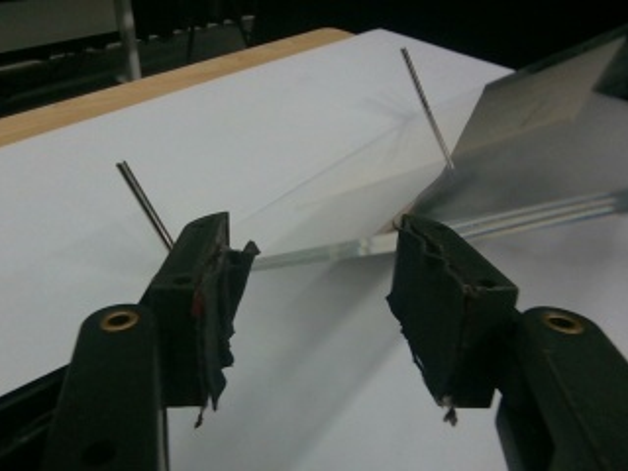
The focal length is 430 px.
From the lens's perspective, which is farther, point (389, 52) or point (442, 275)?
point (389, 52)

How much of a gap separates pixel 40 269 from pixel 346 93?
35.6 centimetres

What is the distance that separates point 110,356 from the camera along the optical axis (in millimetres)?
60

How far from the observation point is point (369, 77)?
1.705 feet

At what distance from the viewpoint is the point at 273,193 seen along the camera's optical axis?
0.319m

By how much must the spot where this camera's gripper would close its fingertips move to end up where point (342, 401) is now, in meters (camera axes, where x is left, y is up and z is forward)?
(-0.014, -0.076, 0.090)

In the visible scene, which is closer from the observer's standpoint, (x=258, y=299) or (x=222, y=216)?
(x=222, y=216)

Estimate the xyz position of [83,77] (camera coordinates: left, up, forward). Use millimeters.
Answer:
(1029, 706, 1807)

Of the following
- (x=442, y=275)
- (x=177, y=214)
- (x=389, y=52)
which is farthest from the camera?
(x=389, y=52)

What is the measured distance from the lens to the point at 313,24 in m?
1.238

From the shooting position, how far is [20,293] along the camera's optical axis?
0.220 meters

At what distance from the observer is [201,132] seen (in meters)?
0.374

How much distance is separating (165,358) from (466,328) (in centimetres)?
5.4

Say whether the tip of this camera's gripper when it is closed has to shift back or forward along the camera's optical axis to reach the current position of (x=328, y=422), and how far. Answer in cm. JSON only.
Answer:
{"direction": "forward", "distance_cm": 8.1}

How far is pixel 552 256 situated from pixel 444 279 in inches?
10.33

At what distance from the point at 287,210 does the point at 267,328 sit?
103 millimetres

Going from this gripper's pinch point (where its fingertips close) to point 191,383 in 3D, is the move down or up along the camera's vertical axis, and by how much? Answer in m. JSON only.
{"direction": "down", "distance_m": 0.026}

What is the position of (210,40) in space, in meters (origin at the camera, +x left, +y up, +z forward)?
(0.578, 1.093, 2.335)

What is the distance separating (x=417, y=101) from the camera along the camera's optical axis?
0.480 m

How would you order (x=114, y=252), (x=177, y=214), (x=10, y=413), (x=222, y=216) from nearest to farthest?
(x=10, y=413), (x=222, y=216), (x=114, y=252), (x=177, y=214)

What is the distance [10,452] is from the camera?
0.055m

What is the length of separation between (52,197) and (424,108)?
36.9 cm

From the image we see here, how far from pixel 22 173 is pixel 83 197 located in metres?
0.059

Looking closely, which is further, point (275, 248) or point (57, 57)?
point (57, 57)

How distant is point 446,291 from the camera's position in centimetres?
8.1

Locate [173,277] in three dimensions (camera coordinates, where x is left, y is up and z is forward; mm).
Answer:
(26, -8, 77)

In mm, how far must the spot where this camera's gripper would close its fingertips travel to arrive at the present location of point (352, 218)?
196
